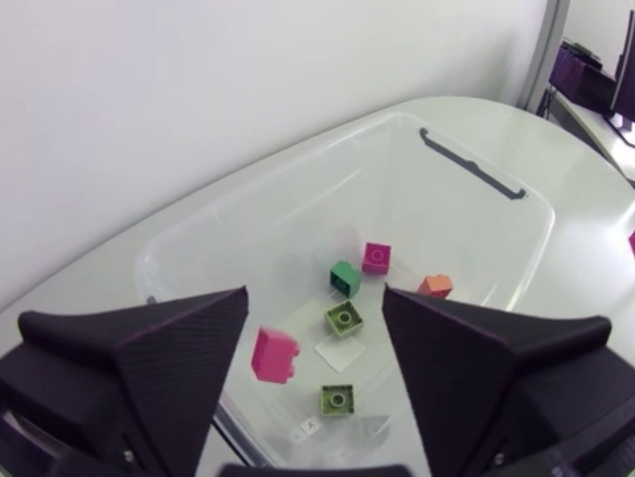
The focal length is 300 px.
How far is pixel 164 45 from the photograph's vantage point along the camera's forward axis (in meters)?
0.283

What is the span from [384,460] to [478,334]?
27.4cm

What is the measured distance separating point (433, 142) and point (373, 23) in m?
0.367

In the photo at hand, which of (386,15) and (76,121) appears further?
(386,15)

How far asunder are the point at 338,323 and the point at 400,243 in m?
0.135

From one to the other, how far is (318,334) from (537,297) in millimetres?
312

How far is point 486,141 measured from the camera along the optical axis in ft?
1.868

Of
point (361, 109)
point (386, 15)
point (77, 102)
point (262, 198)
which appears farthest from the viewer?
point (361, 109)

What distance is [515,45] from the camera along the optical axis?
0.906 meters

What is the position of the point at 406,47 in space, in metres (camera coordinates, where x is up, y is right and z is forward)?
(0.425, 0.204, 0.552)

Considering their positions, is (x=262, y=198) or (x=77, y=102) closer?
(x=262, y=198)

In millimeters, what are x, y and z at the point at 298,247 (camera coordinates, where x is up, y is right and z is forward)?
(-8, -18, 279)

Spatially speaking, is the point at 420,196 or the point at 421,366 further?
the point at 420,196

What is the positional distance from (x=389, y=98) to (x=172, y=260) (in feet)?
2.055

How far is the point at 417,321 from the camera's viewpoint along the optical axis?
80 millimetres

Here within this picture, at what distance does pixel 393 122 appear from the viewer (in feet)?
0.895

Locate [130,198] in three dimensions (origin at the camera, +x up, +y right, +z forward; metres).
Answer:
(0.057, -0.287, 0.393)

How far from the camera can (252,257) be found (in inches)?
9.55

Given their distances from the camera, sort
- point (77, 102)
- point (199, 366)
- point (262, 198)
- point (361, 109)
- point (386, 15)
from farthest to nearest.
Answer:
point (361, 109) → point (386, 15) → point (77, 102) → point (262, 198) → point (199, 366)

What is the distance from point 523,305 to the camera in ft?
1.088

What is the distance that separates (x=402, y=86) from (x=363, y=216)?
485 mm

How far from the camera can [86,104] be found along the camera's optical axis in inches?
10.30

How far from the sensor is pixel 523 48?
978 mm
